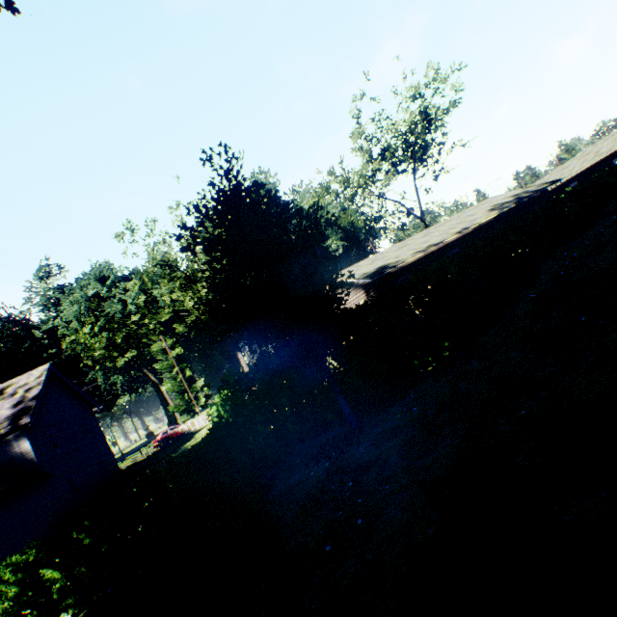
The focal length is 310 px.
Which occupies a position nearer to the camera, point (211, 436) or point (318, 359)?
point (318, 359)

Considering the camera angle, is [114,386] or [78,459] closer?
[78,459]

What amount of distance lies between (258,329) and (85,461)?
24470 mm

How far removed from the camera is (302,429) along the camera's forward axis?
938 cm

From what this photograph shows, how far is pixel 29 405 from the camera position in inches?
826

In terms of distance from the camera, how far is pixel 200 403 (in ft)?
174

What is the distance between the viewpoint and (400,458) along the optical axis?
6.27 metres

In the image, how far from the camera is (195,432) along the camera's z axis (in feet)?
111

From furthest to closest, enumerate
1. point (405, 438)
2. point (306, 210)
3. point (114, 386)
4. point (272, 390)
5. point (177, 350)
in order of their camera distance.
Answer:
1. point (306, 210)
2. point (114, 386)
3. point (177, 350)
4. point (272, 390)
5. point (405, 438)

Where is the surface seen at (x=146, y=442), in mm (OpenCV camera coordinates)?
(-37024, 30652, 70312)

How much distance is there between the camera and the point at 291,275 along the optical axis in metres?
8.98

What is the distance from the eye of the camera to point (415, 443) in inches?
254

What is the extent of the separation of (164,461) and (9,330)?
5197 cm

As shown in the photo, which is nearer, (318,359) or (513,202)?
(318,359)

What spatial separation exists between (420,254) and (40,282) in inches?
2611

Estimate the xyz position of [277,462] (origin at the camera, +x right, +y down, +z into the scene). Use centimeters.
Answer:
(-96, 469, 941)

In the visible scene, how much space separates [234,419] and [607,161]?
174 ft

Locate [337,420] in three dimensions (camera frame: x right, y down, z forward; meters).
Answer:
(1.03, 3.95, 10.84)

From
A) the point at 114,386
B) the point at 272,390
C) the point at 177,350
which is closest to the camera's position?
the point at 272,390

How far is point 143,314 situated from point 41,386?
133 feet

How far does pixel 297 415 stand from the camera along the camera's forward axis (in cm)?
969

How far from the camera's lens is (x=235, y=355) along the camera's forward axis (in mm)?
73688

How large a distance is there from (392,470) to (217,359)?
77329 millimetres
